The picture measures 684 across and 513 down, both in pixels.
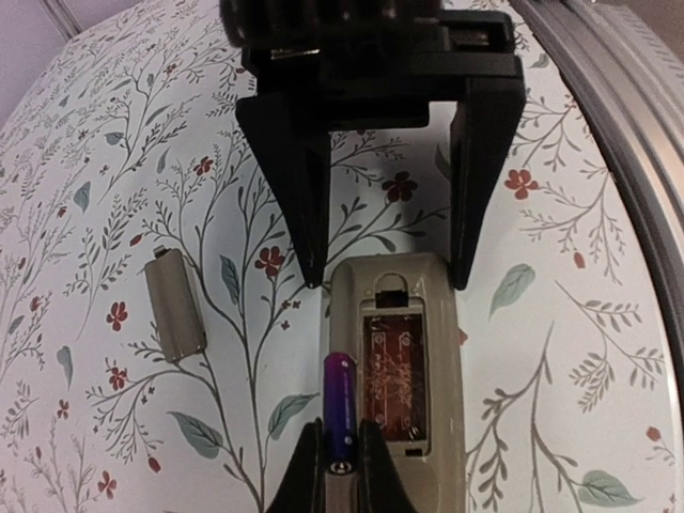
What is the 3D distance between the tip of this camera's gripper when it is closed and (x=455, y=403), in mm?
46

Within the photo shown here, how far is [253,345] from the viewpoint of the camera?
0.155 meters

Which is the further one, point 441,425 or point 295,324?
point 295,324

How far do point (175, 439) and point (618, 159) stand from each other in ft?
0.927

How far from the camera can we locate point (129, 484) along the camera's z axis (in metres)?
0.131

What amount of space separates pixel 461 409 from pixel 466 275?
0.167ft

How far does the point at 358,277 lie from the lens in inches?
5.50

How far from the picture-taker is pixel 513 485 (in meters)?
0.109

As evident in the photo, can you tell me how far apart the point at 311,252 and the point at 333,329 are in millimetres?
31

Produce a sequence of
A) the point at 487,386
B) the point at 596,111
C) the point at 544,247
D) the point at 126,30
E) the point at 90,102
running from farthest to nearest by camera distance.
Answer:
the point at 126,30, the point at 90,102, the point at 596,111, the point at 544,247, the point at 487,386

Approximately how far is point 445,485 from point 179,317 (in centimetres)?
13.6

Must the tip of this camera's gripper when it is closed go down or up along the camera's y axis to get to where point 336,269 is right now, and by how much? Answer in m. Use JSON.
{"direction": "up", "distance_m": 0.044}

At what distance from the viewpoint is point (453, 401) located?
0.116 metres

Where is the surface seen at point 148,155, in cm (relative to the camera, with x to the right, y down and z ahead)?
(-13.9, -7.0, 23.5)

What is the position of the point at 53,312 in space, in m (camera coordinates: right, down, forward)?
(-0.188, 0.040, 0.187)

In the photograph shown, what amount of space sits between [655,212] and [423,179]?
13.6 centimetres

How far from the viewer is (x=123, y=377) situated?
0.158m

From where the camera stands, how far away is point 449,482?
102 mm

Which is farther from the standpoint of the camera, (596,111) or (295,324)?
(596,111)

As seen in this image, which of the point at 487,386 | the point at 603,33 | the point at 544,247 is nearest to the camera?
the point at 487,386

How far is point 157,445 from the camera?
0.459 ft

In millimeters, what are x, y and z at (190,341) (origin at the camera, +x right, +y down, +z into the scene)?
(-70, 42, 158)

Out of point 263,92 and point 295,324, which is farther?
point 295,324

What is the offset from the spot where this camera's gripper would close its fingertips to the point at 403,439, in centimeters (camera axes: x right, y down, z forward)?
(2.1, 1.2, 1.7)

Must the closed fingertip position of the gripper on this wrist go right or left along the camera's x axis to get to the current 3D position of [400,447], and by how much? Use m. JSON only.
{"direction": "right", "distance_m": 0.020}

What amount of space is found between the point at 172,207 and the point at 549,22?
0.327 m

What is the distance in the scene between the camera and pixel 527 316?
0.138 m
